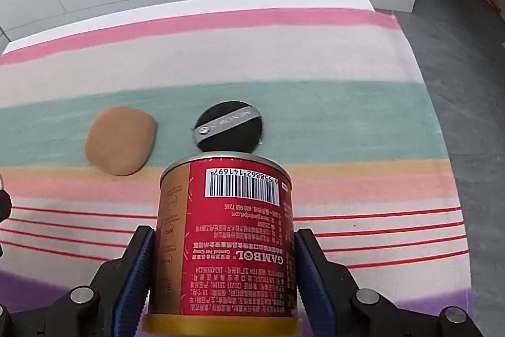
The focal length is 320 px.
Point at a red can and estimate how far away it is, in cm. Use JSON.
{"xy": [226, 268], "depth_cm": 8.8}
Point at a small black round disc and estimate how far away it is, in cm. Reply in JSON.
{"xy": [240, 136], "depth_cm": 24.7}
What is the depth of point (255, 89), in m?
0.28
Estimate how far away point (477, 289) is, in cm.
50.6
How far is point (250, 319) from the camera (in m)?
0.08
